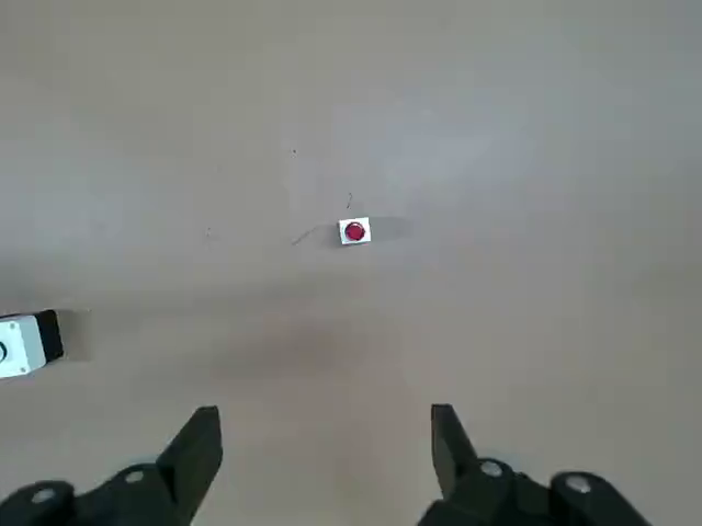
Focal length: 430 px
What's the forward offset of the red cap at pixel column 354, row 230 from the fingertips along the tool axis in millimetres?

353 mm

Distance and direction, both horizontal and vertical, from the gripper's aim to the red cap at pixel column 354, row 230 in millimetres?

right 10 mm and up 54 mm

